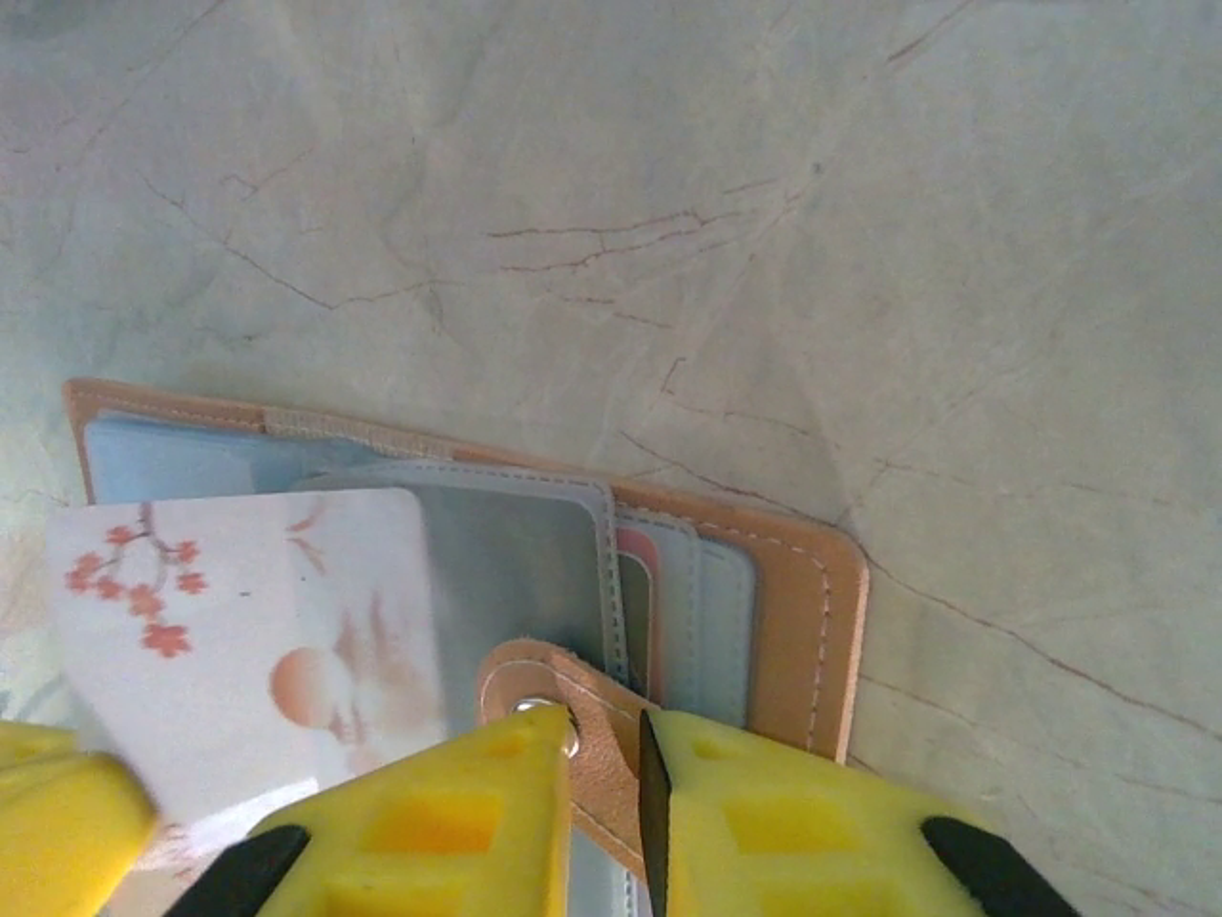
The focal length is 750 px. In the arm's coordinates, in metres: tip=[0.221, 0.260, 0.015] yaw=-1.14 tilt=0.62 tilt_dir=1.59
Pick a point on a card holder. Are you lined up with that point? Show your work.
Card holder: at (800, 612)
Spot straight below the gripper: (614, 744)
Error right in the image ≈ 0.021 m
Error up in the image ≈ 0.020 m
Image right, in the arm's axes = (cos(yaw), sin(yaw)) = (cos(-1.14), sin(-1.14)) = (0.418, -0.909)
Image up, in the arm's axes = (-sin(yaw), cos(yaw)) = (0.909, 0.418)
Move = error right * image right + error up * image up = 0.021 * (0.418, -0.909) + 0.020 * (0.909, 0.418) = (0.027, -0.011) m
New position = tip + move = (0.221, 0.260) + (0.027, -0.011) = (0.248, 0.249) m
Length of the move = sqrt(0.027^2 + (-0.011)^2) = 0.029 m
Lined up (within 0.02 m)? 0.029 >= 0.02, so no
